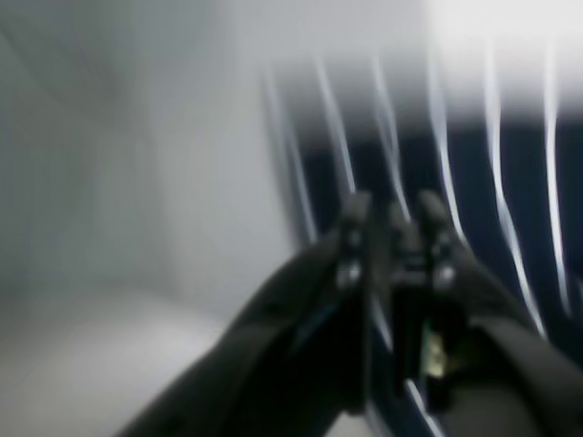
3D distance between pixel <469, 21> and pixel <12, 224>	12 inches
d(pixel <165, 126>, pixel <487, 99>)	7 inches
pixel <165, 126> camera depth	13 inches
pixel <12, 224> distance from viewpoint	15 inches
